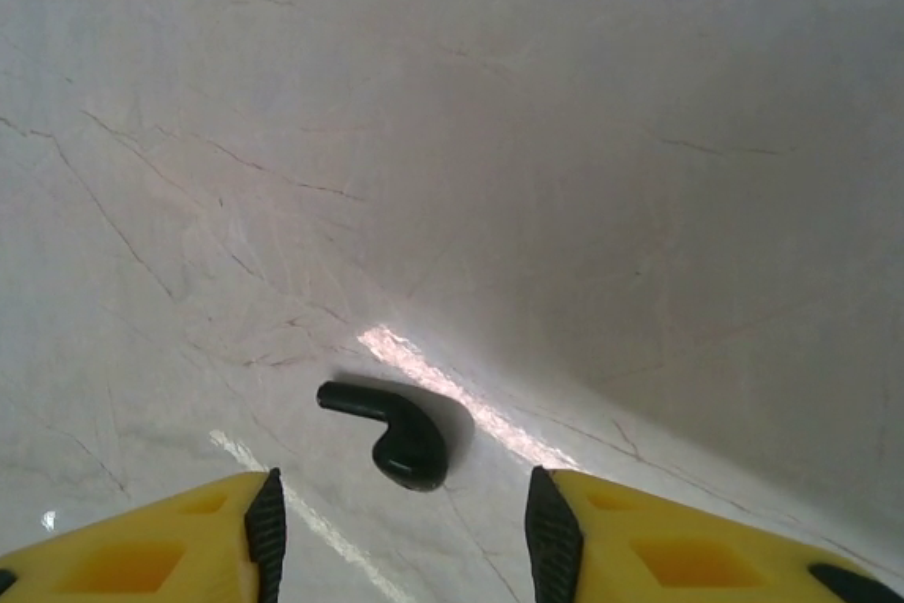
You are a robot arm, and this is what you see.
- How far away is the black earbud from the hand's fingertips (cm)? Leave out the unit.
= 3
